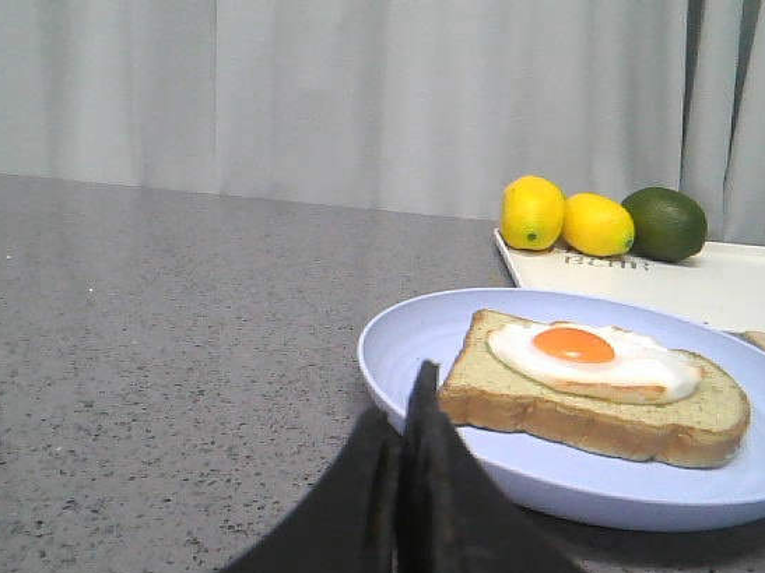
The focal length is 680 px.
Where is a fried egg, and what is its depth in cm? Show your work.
Location: (603, 362)
Opposite edges: (488, 339), (700, 380)
Apparent size = √((700 − 488)² + (380 − 339)²) = 216 px
True size ≈ 10.3 cm
Distance = focal length × true size ÷ apparent size = 680 × 10.3 ÷ 216 = 32.4 cm
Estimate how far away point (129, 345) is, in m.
0.390
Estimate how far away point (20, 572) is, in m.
0.224
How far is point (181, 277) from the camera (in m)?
0.509
